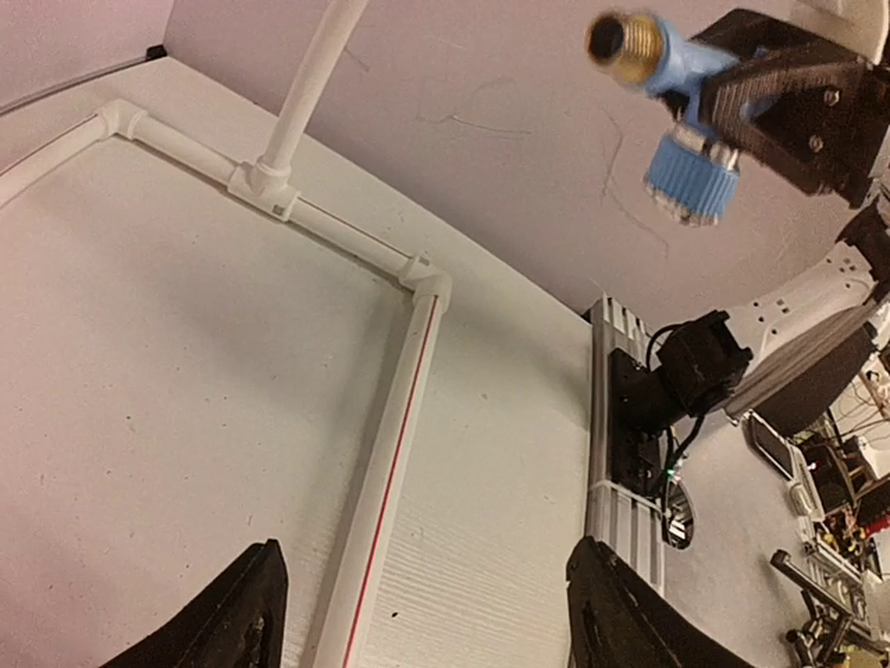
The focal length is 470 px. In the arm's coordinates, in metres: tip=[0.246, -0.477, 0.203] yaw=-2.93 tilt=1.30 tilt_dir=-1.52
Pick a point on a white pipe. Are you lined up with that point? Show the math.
White pipe: pixel (344, 632)
Going straight down, the gripper lands at: (260, 642)
Gap right in the image ≈ 0.046 m
Gap up in the image ≈ 0.013 m
Image right, in the arm's axes = (cos(yaw), sin(yaw)) = (cos(-2.93), sin(-2.93)) = (-0.978, -0.210)
Image up, in the arm's axes = (-sin(yaw), cos(yaw)) = (0.210, -0.978)
Move = gap right · image right + gap up · image up = 0.046 · (-0.978, -0.210) + 0.013 · (0.210, -0.978) = (-0.042, -0.022) m
Target = tip + move = (0.246, -0.477) + (-0.042, -0.022) = (0.204, -0.499) m
Length of the move = √((-0.042)² + (-0.022)²) = 0.047 m
Lined up (within 0.02 m)? 0.047 ≥ 0.02, so no
